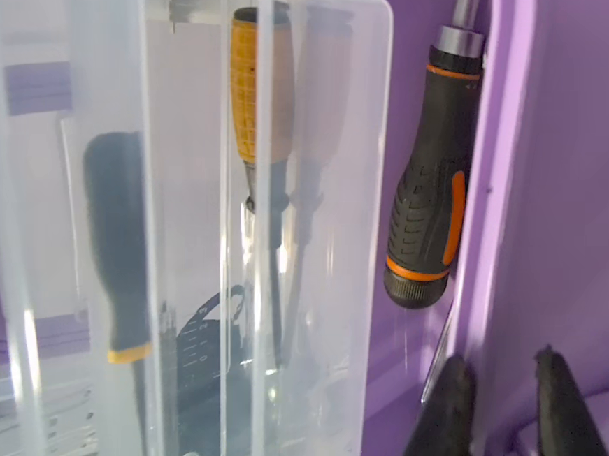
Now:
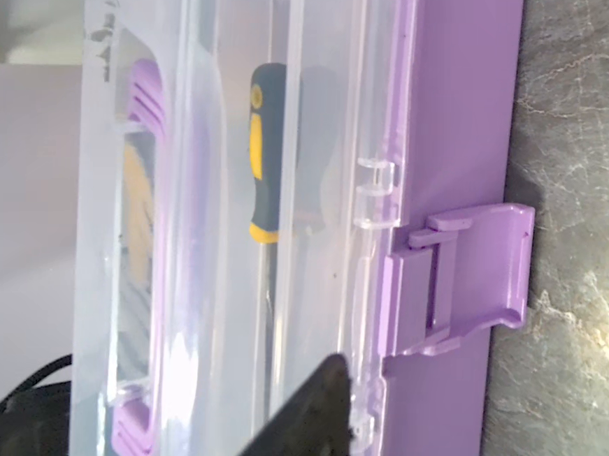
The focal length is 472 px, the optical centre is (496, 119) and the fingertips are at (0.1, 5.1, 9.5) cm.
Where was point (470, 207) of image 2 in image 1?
[598, 396]
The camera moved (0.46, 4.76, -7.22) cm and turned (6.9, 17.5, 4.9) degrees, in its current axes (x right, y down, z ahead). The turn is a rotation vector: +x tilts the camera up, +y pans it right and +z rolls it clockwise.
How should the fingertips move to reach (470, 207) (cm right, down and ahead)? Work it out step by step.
Match in image 1: (598, 396)
Lens distortion: small
Corrected for the turn = (598, 396) rotated by (-6.9, -17.5, -4.9) degrees = (481, 465)
Parallax in y = 465 - 207 = 258 px
Pixels from centre = 465 - 119 = 346 px
Depth = (focal length * move down - pixels from centre * move ahead) / parallax = (472 * 4.76 - 346 * (-7.22)) / 258 = (2246.72 - (-2498.12)) / 258 = 4744.84 / 258 = 18.4 cm
Right of the camera ≈ -1.0 cm
Down from the camera ≈ 3.2 cm
From the fingertips = (right, down, depth) - fingertips = (-1.0, 3.2, 18.4) - (0.1, 5.1, 9.5) = (-1.1, -1.9, 8.9) cm
Would closing now pinch that exact spot? no
